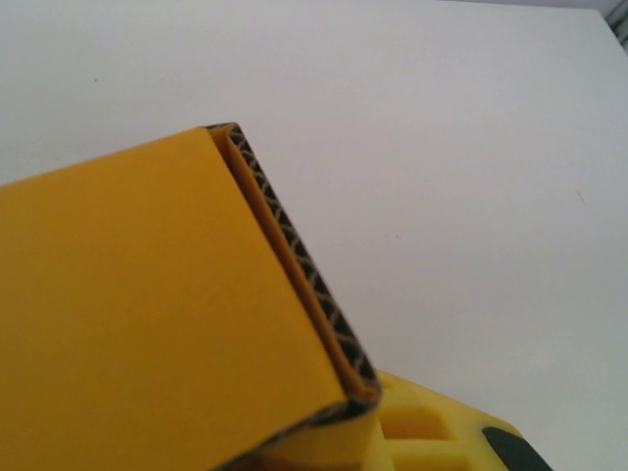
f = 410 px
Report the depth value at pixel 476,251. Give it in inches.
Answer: 11.4
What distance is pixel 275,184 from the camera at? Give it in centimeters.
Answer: 28.1
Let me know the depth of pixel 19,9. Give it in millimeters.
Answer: 301
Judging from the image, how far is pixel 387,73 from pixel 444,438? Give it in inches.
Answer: 13.3
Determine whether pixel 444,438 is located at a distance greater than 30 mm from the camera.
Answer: yes
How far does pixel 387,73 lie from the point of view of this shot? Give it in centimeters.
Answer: 34.9
